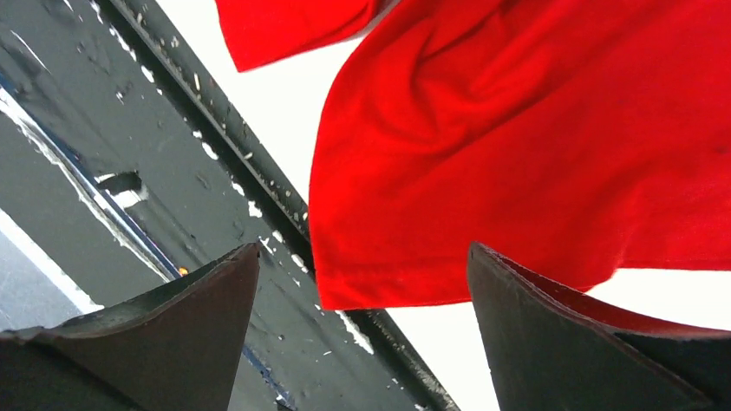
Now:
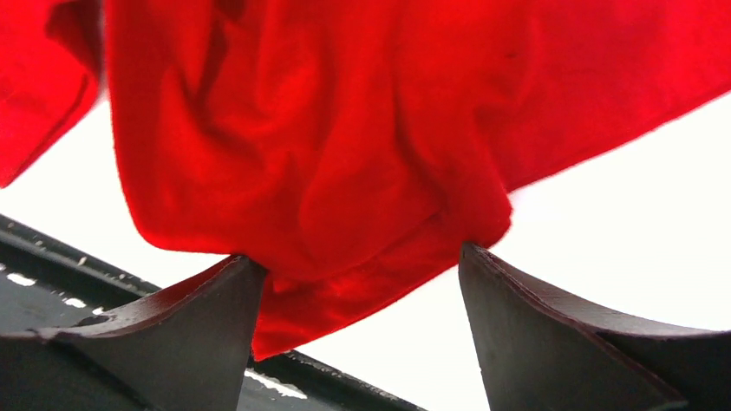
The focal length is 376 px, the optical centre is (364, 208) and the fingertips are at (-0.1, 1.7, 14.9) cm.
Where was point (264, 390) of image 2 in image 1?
[342, 331]
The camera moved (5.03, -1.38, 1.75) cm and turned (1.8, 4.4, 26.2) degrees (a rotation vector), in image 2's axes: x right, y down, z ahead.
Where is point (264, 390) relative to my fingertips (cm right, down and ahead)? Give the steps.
Match in image 1: (342, 331)
Lens distortion: small
Without the rotation = (342, 331) rotated by (-1.8, -4.4, -26.2) degrees = (374, 348)
Shift in x = 374 - 264 = 110 px
Pixels from centre = 374 - 364 = 10 px
Depth = (focal length * move right - pixels from centre * move ahead) / shift = (376 * 5.03 - 10 * 1.75) / 110 = (1891.28 - 17.5) / 110 = 1873.78 / 110 = 17.0 cm
Right of the camera = (x - centre x) * depth / focal length = (264 - 364) * 17.0 / 376 = -4.5 cm
Down from the camera = (y - centre y) * depth / focal length = (390 - 208) * 17.0 / 376 = 8.2 cm
Offset = (right, down, depth) - fingertips = (-4.5, 8.2, 17.0) - (-0.1, 1.7, 14.9) = (-4.4, 6.5, 2.1) cm
Between the fingers? no
